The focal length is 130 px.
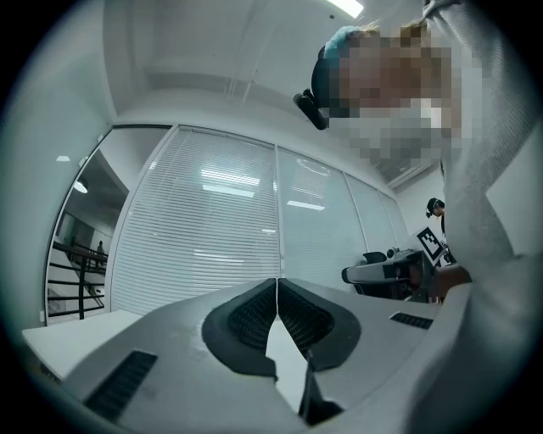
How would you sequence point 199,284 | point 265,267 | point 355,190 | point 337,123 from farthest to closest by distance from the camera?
point 337,123, point 355,190, point 265,267, point 199,284

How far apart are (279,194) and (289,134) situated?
3.344ft

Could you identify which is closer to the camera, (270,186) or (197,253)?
(197,253)

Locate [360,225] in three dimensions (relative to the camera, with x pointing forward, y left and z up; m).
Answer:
(1.354, -1.026, -0.108)

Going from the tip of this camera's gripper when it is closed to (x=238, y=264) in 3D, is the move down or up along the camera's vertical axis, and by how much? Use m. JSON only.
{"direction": "down", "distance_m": 0.245}

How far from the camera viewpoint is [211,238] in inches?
29.75

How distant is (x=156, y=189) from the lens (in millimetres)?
711

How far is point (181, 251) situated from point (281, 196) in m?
0.83

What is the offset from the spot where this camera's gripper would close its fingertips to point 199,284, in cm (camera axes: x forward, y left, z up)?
(51.4, 42.4, -33.1)

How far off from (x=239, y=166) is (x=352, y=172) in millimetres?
1741

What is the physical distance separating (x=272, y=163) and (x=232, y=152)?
1.296ft

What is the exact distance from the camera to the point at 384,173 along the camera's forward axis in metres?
2.62

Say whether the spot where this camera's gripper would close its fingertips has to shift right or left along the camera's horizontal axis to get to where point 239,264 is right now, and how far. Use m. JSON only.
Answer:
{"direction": "left", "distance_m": 0.216}

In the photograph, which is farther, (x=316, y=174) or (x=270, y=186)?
(x=316, y=174)

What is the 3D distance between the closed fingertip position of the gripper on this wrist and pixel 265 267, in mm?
754

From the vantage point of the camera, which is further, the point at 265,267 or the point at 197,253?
the point at 265,267

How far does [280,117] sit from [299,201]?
4.773 feet

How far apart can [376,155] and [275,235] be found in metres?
3.19

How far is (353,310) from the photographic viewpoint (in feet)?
0.17

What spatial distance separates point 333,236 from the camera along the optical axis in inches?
44.04

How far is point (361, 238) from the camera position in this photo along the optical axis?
4.172ft

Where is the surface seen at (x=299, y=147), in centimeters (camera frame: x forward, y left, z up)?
(146.0, -31.8, 85.0)

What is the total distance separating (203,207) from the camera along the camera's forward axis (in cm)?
80.8

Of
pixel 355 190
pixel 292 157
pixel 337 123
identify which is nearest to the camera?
pixel 292 157

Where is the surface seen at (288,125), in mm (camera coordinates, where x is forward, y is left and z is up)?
(1631, -227, 1334)

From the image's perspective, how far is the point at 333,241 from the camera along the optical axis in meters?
1.10

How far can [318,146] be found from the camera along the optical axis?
5.531 ft
